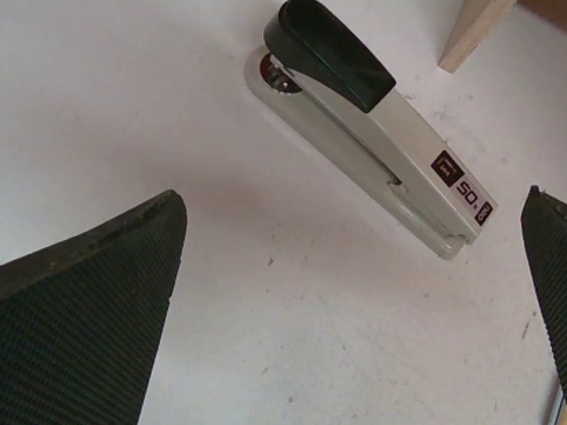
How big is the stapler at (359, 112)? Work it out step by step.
Real size ≈ 13.9 cm
Edge pixels: (265, 29), (485, 222)
Size in pixels = √((485 - 265)² + (222 - 29)²) = 293 px
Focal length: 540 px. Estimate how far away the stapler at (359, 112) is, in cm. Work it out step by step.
Depth = focal length · real size / size in pixels = 540 · 13.9 / 293 = 25.6 cm
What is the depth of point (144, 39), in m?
0.282
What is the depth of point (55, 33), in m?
0.268
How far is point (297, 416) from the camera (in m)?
0.229
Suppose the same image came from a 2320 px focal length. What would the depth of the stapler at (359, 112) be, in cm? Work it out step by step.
Depth = focal length · real size / size in pixels = 2320 · 13.9 / 293 = 110.1 cm
